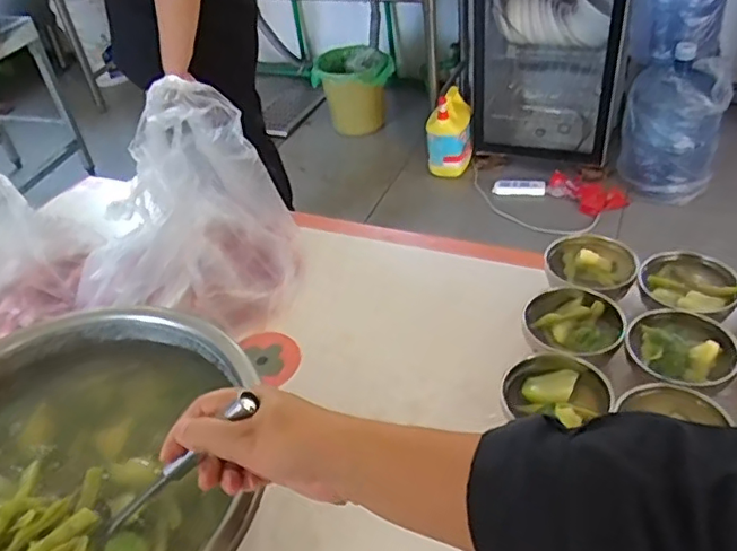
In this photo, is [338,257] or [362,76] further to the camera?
[362,76]

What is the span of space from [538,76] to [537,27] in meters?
0.27

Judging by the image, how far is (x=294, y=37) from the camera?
2.52 meters

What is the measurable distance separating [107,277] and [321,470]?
402 mm

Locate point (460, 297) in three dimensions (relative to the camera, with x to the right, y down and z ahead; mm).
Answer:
(122, 29, 867)

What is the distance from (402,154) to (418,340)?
70.10 inches

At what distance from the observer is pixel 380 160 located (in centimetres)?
246.1

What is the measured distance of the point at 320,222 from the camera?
0.99 metres

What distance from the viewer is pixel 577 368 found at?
67.9cm

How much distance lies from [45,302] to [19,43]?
152.8cm

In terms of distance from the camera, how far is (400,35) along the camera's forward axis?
239.4 centimetres

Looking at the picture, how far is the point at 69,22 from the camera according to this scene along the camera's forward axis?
248.2cm

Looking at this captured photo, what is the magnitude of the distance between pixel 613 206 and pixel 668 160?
22.0 centimetres

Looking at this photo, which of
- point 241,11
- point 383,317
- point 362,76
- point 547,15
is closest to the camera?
point 383,317

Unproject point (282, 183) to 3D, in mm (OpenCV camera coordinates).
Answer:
(-236, -252, 1790)

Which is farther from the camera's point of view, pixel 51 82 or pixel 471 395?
pixel 51 82

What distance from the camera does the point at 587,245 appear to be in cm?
84.1

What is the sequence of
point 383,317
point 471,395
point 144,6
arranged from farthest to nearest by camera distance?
1. point 144,6
2. point 383,317
3. point 471,395

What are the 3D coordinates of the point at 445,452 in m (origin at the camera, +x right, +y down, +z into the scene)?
(0.049, 0.113, 0.418)

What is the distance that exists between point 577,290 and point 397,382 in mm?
236

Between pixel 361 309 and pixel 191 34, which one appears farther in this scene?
pixel 191 34

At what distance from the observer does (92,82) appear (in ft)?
8.67

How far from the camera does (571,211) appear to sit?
2.05 m
